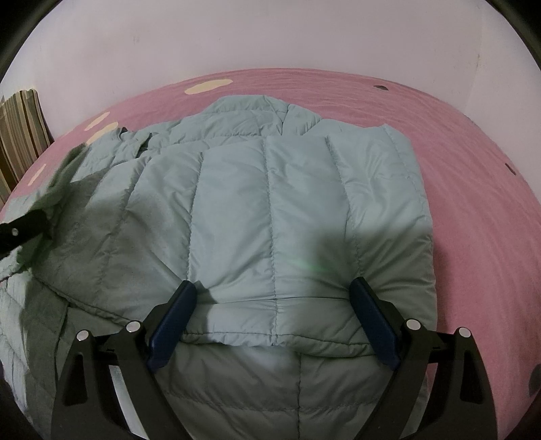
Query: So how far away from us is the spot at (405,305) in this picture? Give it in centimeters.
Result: Looks like 8.2 cm.
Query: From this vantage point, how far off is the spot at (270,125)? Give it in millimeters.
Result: Its depth is about 183 mm.
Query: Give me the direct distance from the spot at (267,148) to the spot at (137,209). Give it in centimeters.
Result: 10.5 cm
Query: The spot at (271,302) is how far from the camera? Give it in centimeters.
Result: About 9.1 cm from the camera.
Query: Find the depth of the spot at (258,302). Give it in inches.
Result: 3.6 in.
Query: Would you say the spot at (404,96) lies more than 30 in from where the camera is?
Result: No
